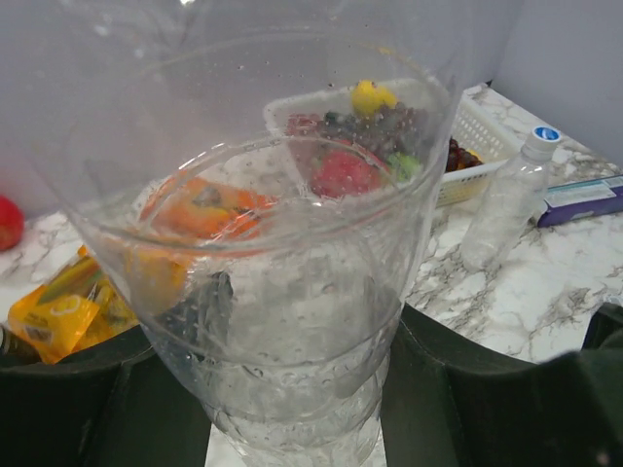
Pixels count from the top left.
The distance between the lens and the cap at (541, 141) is 393 millimeters.
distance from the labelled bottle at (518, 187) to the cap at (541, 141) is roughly 57 millimeters
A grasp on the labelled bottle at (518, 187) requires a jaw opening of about 60 millimeters.
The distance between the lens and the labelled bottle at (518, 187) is 430 millimeters.
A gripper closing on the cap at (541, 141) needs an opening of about 31 millimeters.
